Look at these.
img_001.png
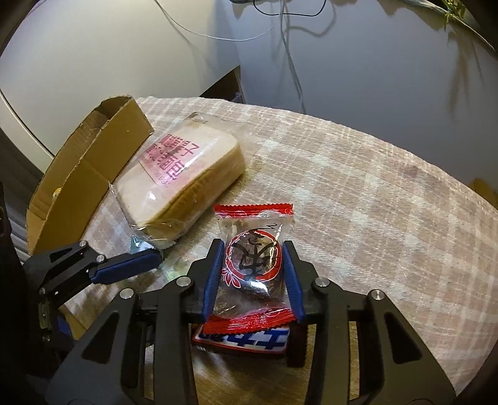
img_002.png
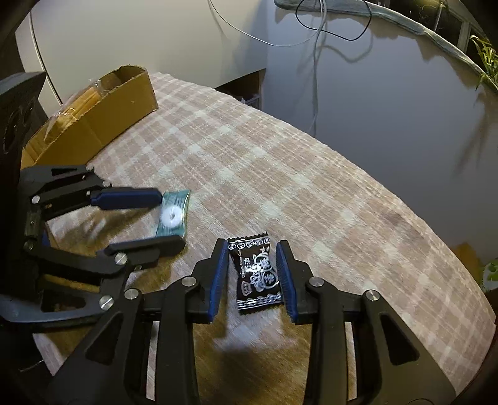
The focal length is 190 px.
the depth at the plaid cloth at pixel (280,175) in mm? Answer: 160
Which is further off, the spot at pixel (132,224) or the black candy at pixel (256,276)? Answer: spot at pixel (132,224)
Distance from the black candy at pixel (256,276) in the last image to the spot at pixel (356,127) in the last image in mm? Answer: 557
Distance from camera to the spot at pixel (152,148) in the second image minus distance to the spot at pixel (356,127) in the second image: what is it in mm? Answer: -301
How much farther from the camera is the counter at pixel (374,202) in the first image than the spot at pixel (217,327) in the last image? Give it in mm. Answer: 26
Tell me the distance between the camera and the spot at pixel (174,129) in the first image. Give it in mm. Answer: 161
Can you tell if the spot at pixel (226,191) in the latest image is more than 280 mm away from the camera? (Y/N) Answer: N
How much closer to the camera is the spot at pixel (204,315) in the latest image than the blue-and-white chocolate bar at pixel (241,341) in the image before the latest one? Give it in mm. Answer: 20
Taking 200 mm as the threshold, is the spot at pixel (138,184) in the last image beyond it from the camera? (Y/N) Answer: N
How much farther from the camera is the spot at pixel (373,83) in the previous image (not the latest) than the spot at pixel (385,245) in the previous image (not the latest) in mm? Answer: 268
